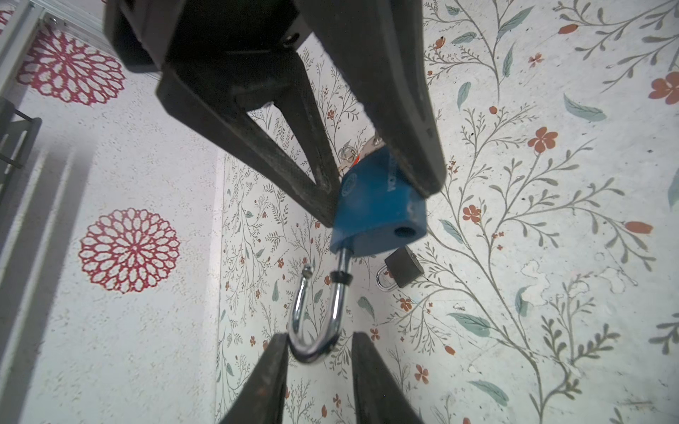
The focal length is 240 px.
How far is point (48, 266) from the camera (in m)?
0.41
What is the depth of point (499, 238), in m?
0.20
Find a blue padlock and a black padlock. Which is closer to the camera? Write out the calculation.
Blue padlock: at (380, 218), depth ≈ 7.3 cm
Black padlock: at (401, 262), depth ≈ 24.3 cm
Comparison: 7.3 < 24.3
Closer: blue padlock
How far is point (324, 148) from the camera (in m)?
0.11
